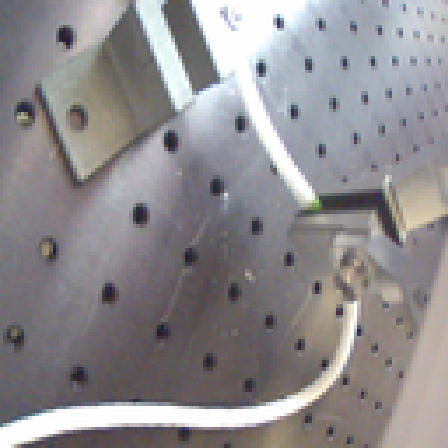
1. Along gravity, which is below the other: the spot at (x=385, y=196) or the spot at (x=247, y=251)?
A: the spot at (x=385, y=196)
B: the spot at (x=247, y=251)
B
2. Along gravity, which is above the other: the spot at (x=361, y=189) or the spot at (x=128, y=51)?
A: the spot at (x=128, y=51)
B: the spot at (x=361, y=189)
B
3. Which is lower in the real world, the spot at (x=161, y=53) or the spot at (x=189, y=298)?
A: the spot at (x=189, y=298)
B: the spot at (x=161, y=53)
A
